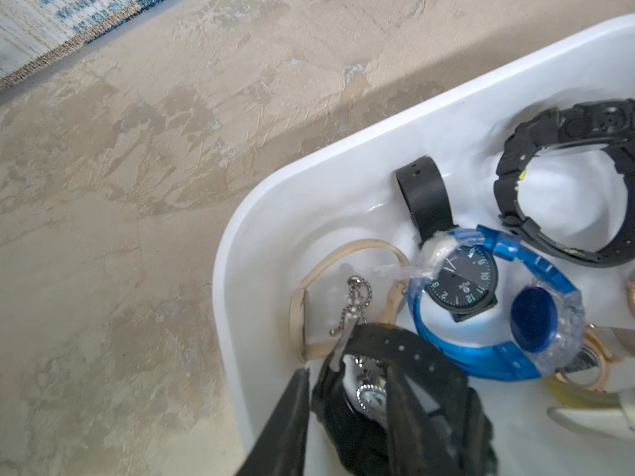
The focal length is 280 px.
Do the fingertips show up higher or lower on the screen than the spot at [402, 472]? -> higher
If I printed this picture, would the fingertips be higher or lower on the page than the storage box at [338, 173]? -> lower
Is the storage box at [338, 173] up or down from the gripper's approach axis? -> up
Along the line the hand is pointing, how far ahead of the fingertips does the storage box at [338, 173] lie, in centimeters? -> roughly 7.1cm
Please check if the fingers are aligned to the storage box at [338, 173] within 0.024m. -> no
